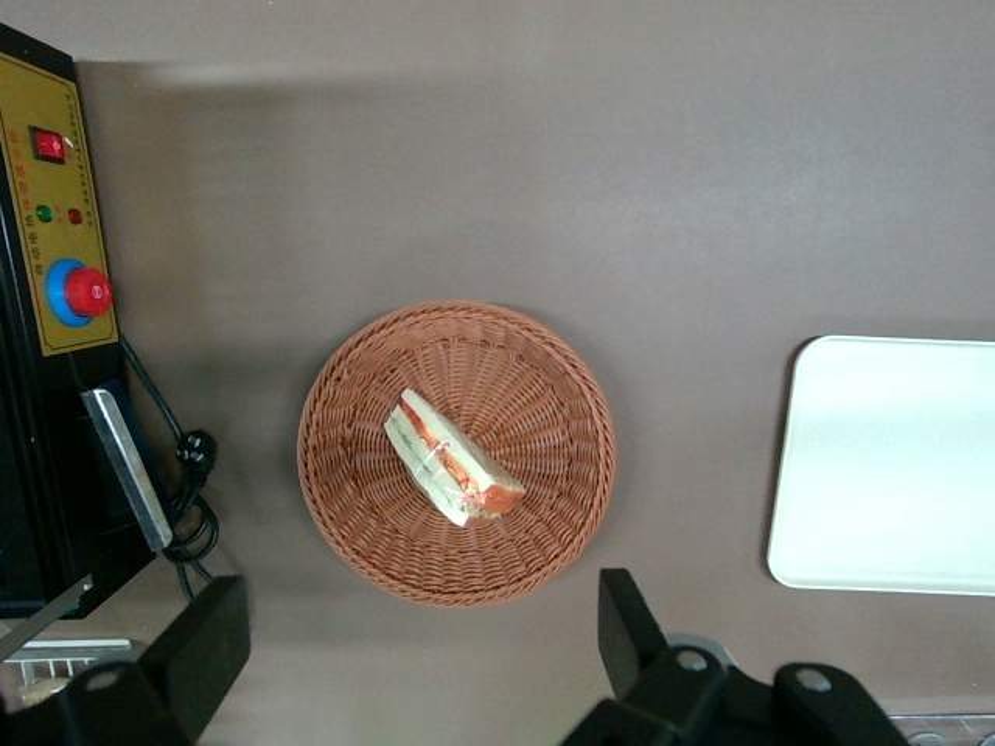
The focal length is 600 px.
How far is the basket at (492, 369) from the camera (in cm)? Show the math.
True size ≈ 29.5 cm
Opposite edges: (297, 453), (614, 453)
Size in the image = 614 - 297 = 317 px
Depth = focal length · true size / size in the image = 600 · 29.5 / 317 = 55.8 cm
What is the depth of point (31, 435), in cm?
47.2
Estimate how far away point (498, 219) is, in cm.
57.1
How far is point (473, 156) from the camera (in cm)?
56.0
